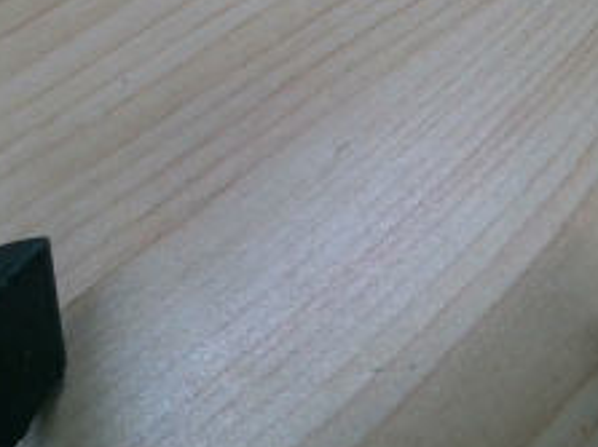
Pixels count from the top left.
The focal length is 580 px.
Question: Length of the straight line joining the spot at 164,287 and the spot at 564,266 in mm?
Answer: 79

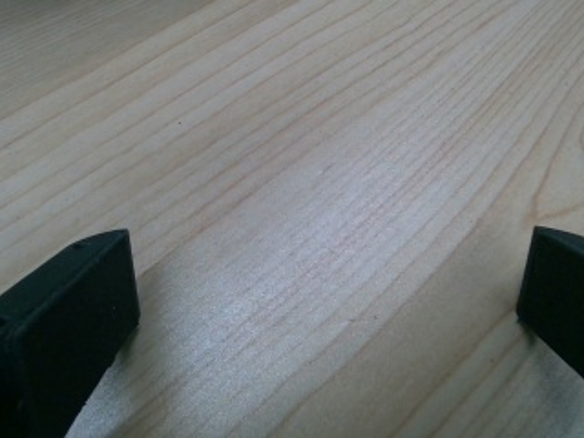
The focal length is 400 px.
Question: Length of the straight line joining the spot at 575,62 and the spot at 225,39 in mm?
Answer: 137

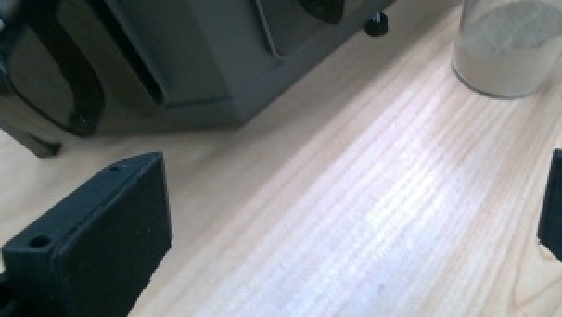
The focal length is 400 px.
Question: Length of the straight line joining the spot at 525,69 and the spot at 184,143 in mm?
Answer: 195

